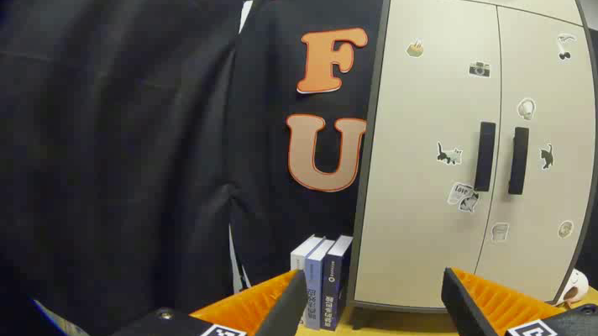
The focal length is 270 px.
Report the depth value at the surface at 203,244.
107.5cm

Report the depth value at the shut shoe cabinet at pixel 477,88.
42.3cm

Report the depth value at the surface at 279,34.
102.9cm

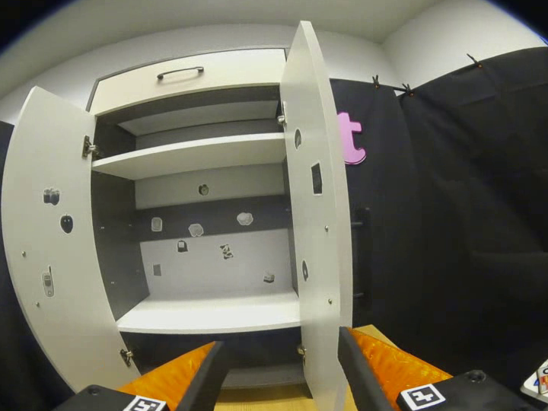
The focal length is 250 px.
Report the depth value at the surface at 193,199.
77.8cm

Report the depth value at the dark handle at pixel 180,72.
48.8cm

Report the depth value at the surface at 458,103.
81.5cm

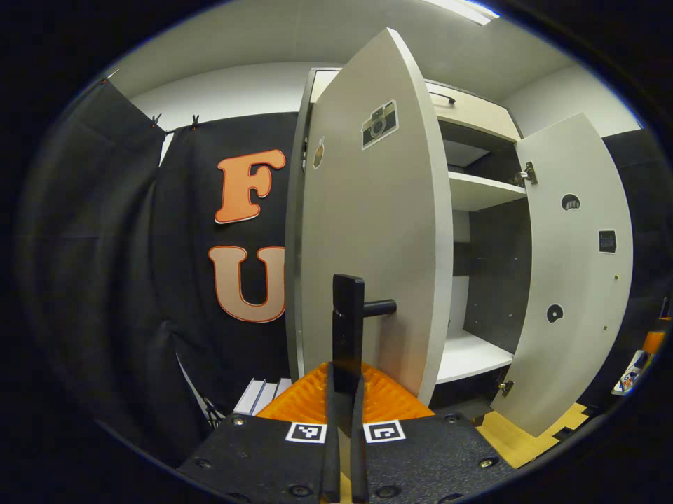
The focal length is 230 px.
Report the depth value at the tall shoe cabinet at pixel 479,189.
39.2cm

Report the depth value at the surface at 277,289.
75.7cm

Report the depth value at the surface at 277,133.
76.3cm

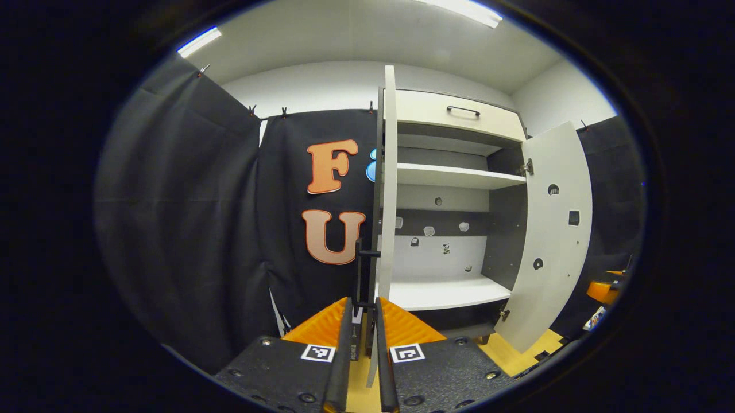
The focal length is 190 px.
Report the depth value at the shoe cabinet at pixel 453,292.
53.0cm

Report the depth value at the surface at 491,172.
44.2cm

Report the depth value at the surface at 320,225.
90.4cm

